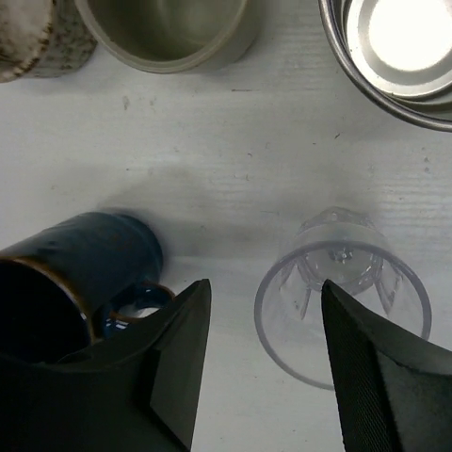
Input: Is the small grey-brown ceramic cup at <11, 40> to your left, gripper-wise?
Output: Yes
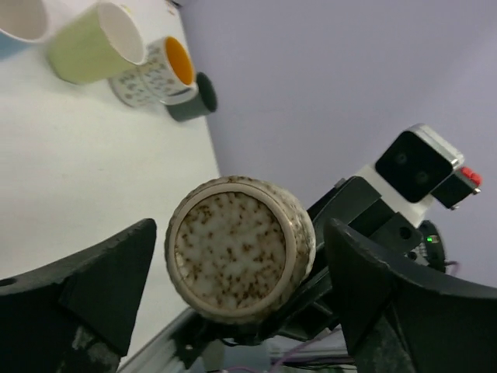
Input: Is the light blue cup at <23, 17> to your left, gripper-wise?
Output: Yes
